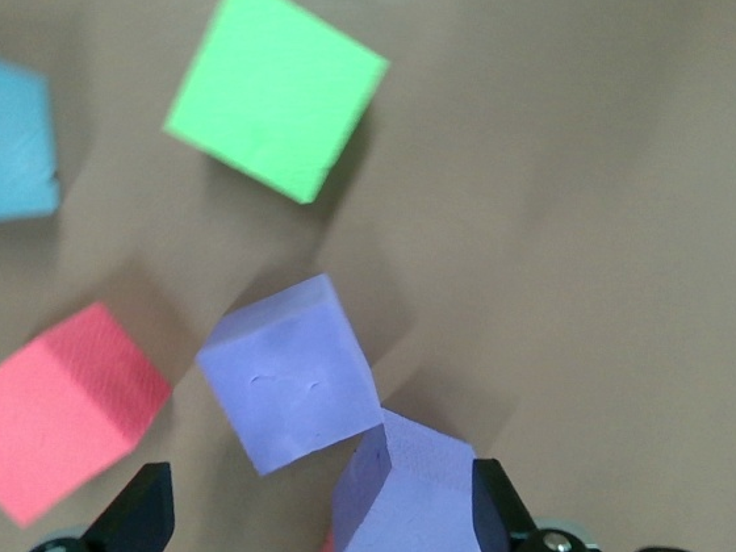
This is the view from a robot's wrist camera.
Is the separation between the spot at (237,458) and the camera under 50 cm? yes
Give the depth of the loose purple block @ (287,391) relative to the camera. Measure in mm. That's 202 mm.
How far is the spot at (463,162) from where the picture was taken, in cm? Maybe 25.6 cm.
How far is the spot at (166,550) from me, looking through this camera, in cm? 28.4 cm from the camera.
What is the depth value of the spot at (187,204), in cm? Depth: 24.7 cm.
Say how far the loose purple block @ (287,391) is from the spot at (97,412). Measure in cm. Straight line: 7.8 cm.
